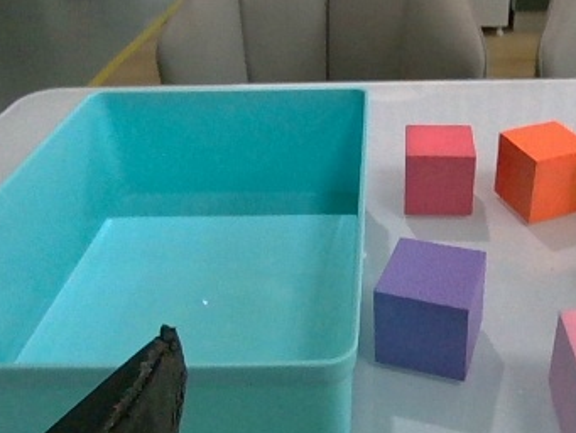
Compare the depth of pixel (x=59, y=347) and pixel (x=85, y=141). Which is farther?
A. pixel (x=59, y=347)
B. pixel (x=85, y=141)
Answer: B.
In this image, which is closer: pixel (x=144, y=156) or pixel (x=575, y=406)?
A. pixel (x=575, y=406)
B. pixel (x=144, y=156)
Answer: A.
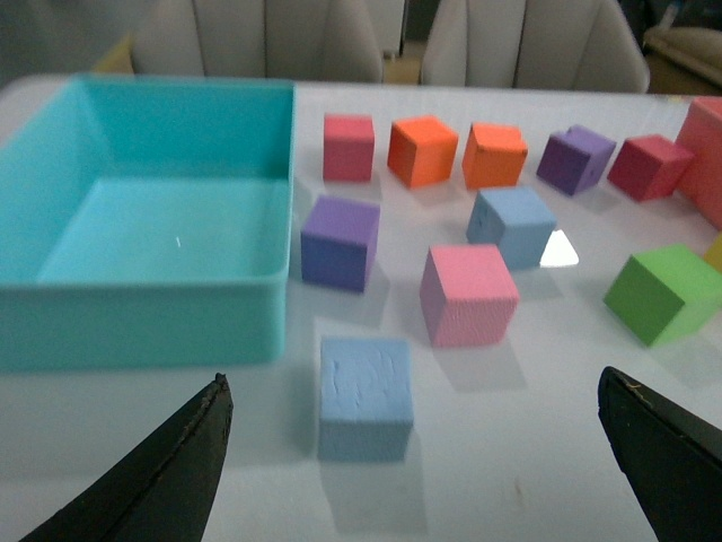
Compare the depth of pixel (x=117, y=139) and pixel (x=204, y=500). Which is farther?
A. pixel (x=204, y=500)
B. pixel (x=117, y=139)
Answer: B.
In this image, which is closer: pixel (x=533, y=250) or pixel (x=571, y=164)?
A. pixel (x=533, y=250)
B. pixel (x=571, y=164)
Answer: A.
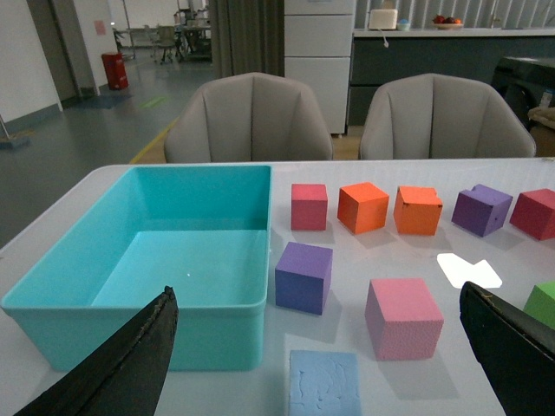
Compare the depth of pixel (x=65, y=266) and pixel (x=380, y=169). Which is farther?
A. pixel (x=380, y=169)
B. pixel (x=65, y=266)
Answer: A.
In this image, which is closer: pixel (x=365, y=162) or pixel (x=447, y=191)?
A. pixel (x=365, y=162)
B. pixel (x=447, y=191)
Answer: B.
